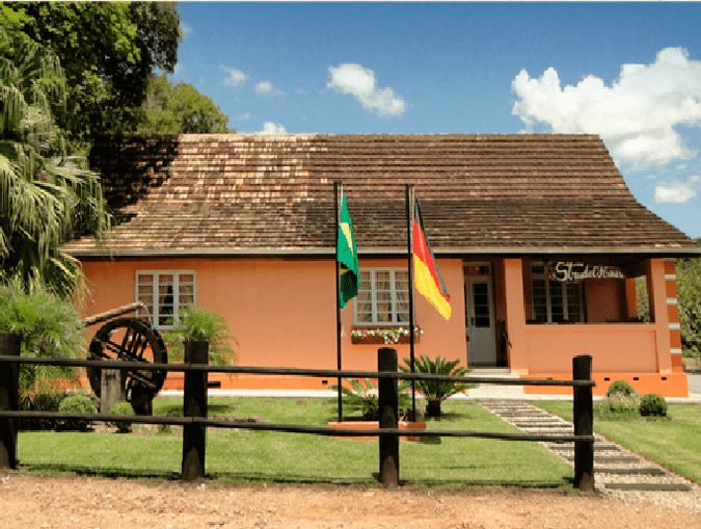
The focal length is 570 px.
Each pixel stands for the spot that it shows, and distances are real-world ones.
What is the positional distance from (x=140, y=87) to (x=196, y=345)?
14211mm

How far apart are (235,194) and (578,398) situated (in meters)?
11.1

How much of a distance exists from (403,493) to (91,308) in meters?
10.5

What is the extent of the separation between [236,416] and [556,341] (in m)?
7.57

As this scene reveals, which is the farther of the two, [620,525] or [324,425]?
[324,425]

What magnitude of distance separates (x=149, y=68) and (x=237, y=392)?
10.4 meters

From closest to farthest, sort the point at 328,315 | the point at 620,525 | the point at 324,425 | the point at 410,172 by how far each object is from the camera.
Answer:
1. the point at 620,525
2. the point at 324,425
3. the point at 328,315
4. the point at 410,172

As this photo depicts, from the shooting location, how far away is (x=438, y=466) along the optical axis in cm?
598

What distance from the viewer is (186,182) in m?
15.0

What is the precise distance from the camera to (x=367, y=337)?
1300 centimetres

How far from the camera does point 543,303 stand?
49.8 feet

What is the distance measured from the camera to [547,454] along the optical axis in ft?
22.0

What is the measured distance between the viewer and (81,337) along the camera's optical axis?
24.8 feet

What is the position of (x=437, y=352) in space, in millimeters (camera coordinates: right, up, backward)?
(2016, -2040, -13125)

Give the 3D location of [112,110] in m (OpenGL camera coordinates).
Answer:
(-6.94, 4.48, -16.56)

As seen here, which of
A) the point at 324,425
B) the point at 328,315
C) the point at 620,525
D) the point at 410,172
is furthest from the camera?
the point at 410,172

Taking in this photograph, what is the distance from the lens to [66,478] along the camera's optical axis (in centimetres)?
514

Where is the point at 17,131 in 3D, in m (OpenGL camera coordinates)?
(-5.35, 2.13, -9.11)

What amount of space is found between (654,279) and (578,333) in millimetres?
2206

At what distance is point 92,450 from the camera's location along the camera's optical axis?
6141 millimetres

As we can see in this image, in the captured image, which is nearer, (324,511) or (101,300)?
(324,511)

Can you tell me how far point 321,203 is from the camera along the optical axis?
14508 millimetres

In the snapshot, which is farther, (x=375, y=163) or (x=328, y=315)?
(x=375, y=163)
